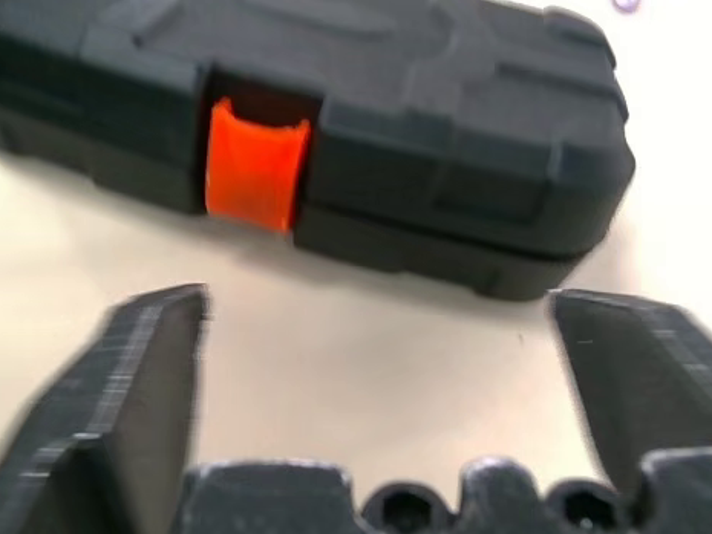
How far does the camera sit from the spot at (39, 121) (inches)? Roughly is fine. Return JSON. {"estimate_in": 8}
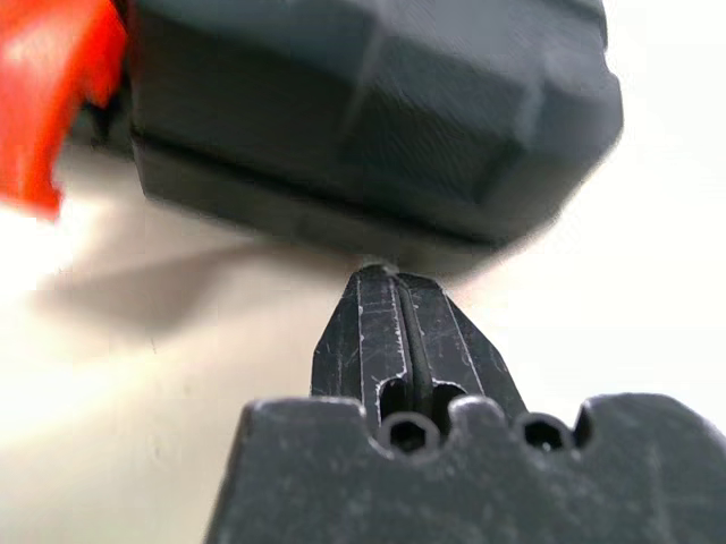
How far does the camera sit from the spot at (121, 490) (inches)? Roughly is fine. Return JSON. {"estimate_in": 3}
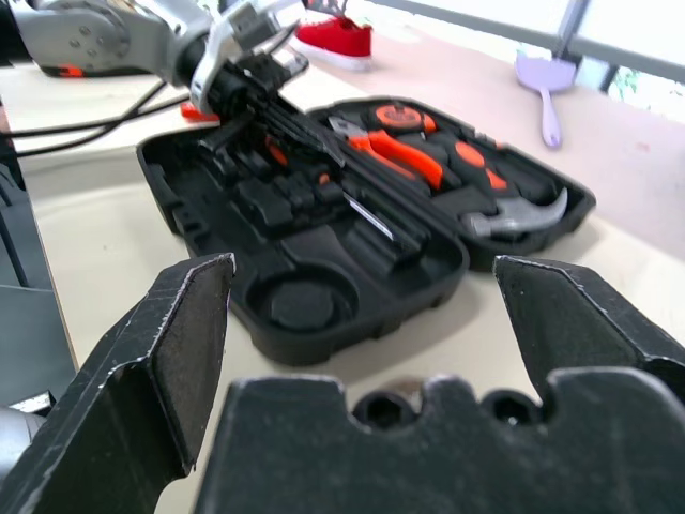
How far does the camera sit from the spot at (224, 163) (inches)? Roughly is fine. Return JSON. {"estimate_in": 13}
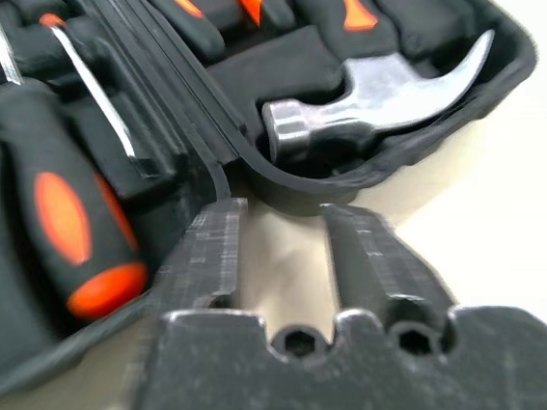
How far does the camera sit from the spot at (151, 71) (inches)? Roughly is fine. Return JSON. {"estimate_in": 5}
